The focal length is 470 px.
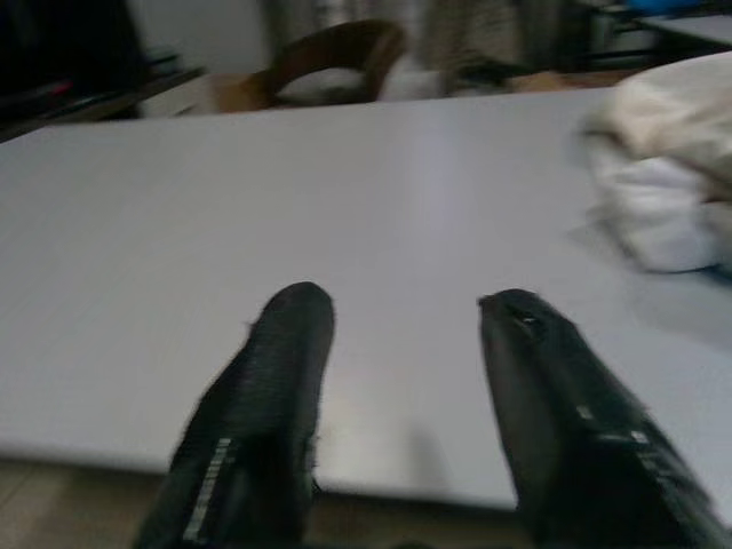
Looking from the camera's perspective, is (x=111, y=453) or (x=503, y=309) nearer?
(x=503, y=309)

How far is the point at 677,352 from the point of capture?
0.243 metres

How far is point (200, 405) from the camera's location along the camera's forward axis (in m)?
0.066

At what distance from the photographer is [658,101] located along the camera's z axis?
472 millimetres

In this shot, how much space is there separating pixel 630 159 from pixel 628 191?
0.450ft

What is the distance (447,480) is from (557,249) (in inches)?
7.98

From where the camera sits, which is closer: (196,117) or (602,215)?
(602,215)

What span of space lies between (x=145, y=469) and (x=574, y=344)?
0.232 metres

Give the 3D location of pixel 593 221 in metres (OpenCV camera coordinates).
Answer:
(0.177, -0.043, 0.366)

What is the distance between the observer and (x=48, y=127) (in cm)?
94.5

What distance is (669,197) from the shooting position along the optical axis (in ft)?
1.002

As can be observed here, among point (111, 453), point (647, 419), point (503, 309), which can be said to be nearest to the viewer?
point (647, 419)

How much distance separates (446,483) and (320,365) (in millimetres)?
146

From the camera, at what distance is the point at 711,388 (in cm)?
22.2

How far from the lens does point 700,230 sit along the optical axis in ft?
0.926

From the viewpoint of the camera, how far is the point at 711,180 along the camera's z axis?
0.956 ft

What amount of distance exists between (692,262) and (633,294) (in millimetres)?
43

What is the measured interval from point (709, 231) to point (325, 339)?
28.5 centimetres

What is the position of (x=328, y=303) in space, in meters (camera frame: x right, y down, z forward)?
(-0.009, 0.006, 0.101)

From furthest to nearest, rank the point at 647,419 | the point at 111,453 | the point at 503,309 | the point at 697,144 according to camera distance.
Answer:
the point at 697,144 → the point at 111,453 → the point at 503,309 → the point at 647,419

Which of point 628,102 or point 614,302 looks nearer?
point 614,302

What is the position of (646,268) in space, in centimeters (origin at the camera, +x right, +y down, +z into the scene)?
(18.3, -0.5, 30.6)

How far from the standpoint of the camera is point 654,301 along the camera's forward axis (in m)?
0.281
